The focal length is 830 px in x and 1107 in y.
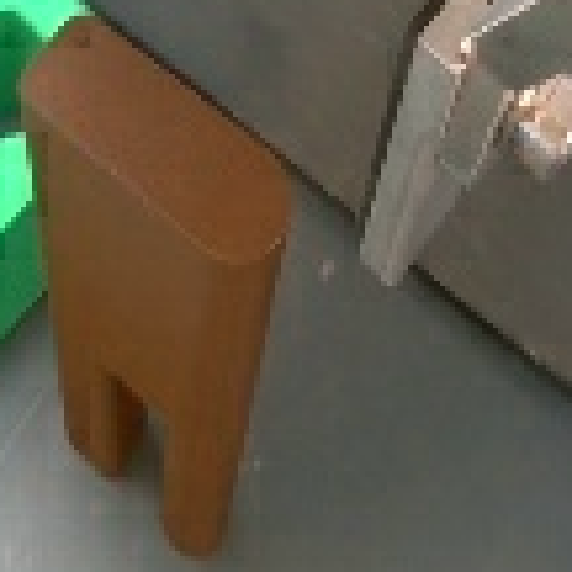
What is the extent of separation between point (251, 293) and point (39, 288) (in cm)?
16.8

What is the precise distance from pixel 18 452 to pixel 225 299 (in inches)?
6.09

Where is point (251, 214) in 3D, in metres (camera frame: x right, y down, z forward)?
(-0.007, -0.011, 0.168)

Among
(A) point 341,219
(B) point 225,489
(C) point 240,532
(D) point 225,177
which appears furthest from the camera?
(A) point 341,219

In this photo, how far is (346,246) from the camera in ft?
1.149

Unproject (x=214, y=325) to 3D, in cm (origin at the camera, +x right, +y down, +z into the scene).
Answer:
(-1.6, 0.6, 18.1)

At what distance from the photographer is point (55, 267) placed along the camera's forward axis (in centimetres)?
21.3

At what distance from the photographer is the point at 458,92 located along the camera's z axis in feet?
0.385

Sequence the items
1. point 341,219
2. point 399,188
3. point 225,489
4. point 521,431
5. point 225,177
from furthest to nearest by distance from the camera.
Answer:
point 341,219 > point 521,431 > point 225,489 > point 225,177 > point 399,188

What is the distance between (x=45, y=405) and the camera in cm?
30.4

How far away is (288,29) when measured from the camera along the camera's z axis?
34.4 centimetres

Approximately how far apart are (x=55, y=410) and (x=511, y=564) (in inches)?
6.56

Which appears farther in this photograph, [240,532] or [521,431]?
[521,431]

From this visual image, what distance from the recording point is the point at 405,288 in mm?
347

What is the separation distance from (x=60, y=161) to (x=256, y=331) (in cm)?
5.3

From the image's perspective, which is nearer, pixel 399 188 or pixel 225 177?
pixel 399 188

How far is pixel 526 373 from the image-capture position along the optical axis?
0.340 metres

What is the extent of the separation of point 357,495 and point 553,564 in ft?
0.226

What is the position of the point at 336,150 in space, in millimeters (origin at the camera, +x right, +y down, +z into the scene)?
(20, -42, 345)

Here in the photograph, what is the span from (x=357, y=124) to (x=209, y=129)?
17.4 cm

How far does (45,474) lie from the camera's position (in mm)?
294

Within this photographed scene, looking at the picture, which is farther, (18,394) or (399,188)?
(18,394)

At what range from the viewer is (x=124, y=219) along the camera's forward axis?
175 mm
